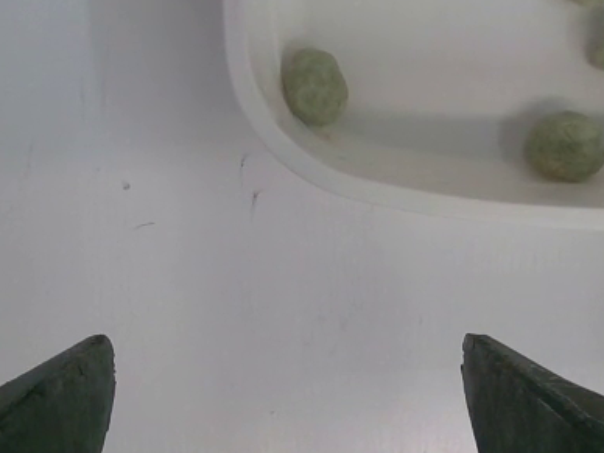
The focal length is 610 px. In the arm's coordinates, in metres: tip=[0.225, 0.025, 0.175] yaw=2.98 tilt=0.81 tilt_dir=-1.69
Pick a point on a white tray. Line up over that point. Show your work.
White tray: pixel (455, 36)
Spot straight below the gripper: (307, 289)
Gap right in the picture: about 0.075 m
Gap up in the picture: about 0.126 m
Picture right, in the arm's axes = (cos(yaw), sin(yaw)) = (cos(2.98), sin(2.98)) = (-0.987, 0.161)
Picture up, in the arm's axes = (-sin(yaw), cos(yaw)) = (-0.161, -0.987)
Move = gap right * picture right + gap up * picture up = 0.075 * (-0.987, 0.161) + 0.126 * (-0.161, -0.987) = (-0.094, -0.112) m
Goal = tip + move = (0.225, 0.025) + (-0.094, -0.112) = (0.131, -0.087) m
Distance to move = sqrt((-0.094)^2 + (-0.112)^2) = 0.146 m
Already lined up (within 0.02 m)? 0.146 >= 0.02, so no
